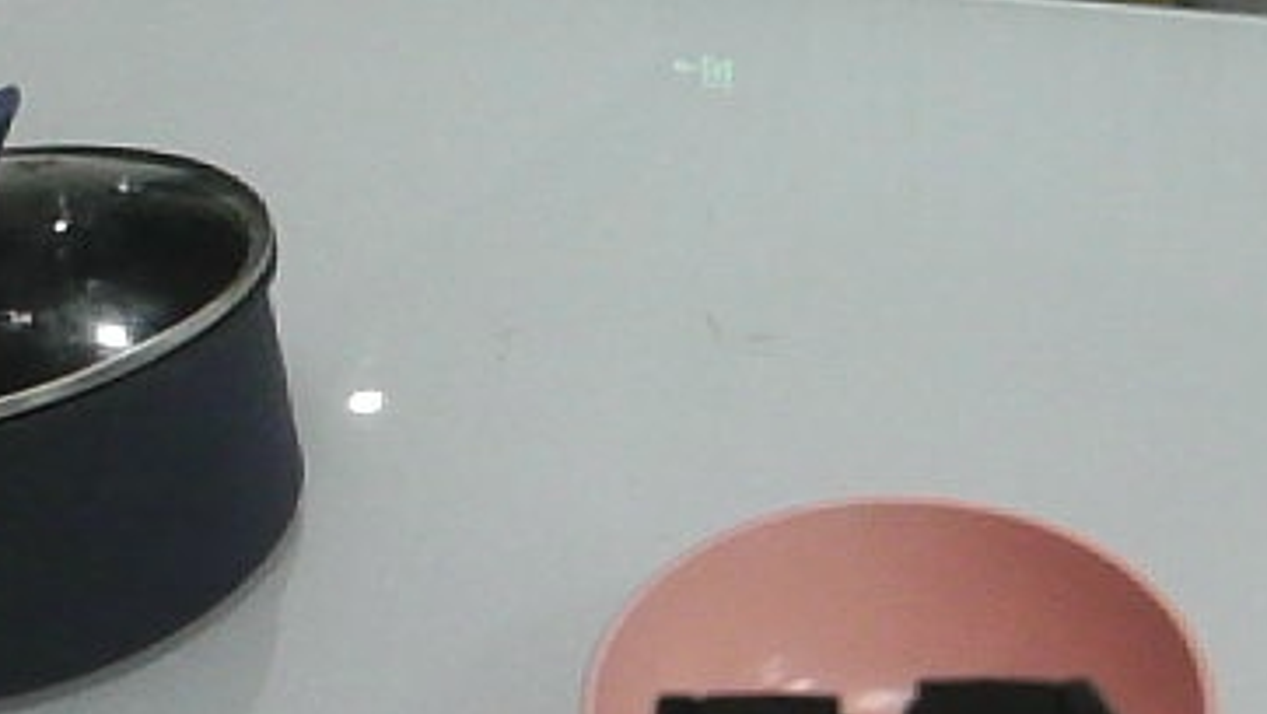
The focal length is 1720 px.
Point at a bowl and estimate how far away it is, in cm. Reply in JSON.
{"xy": [852, 600], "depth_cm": 42.2}
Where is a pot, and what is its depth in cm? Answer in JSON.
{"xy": [12, 421], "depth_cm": 40.5}
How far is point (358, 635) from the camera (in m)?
0.474
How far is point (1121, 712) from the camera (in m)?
0.380
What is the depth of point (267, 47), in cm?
88.0
